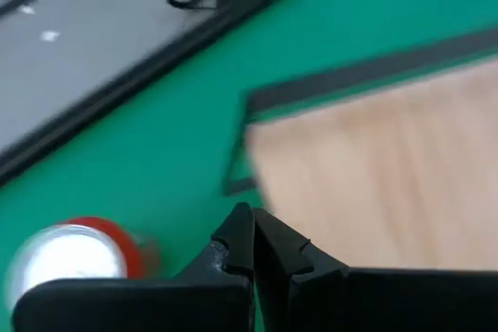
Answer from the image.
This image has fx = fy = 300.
In the end effector's own frame, reaching the red can near (73,263) takes a move of 7.7cm left, 3.2cm down and 1.6cm forward.
